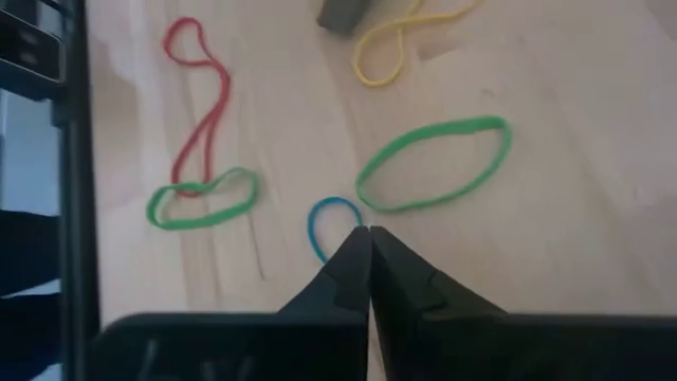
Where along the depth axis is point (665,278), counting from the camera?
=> 12.6 cm
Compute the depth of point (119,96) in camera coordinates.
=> 25.0 cm
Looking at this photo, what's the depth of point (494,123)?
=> 15.8 cm
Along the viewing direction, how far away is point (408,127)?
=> 17.1 cm
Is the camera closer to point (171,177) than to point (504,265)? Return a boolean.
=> false
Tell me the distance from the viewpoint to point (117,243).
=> 22.0 cm
